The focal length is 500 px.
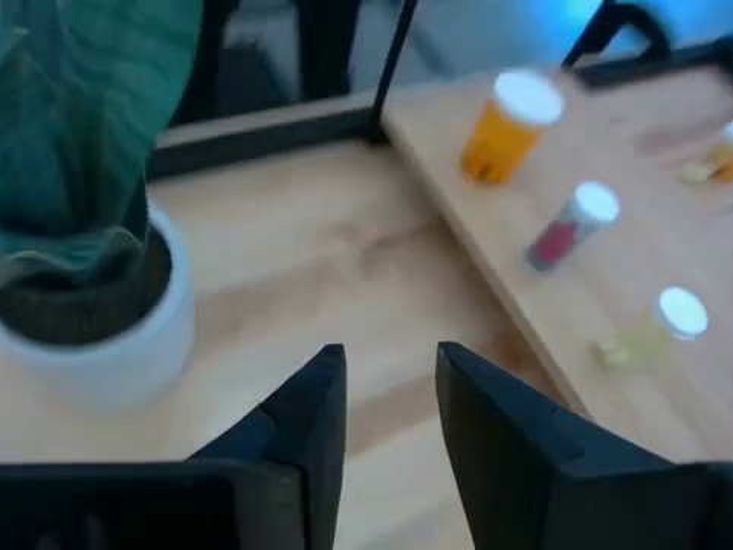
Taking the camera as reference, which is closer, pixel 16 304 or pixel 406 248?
pixel 16 304

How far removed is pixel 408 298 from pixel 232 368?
12.6 cm

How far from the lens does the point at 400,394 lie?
30.8 cm

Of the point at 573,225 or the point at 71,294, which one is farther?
the point at 573,225

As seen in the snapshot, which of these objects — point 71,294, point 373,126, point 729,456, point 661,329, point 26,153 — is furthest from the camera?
point 373,126

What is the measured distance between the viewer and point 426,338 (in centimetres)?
33.1

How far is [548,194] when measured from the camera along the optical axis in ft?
1.183

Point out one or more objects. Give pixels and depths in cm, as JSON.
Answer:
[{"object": "plant pot", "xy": [95, 312], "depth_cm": 21.9}]

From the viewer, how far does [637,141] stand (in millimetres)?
489

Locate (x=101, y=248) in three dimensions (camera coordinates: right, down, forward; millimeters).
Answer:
(-94, -9, 170)

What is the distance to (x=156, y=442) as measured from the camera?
0.858 feet

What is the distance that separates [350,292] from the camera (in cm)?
33.5

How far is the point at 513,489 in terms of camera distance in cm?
6.8

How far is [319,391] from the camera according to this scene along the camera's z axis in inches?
3.14

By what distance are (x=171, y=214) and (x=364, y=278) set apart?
13.9cm

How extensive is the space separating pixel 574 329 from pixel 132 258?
0.826 ft

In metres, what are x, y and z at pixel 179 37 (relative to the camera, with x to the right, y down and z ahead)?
(-0.059, -0.075, 0.154)

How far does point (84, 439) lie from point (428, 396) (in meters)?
0.197
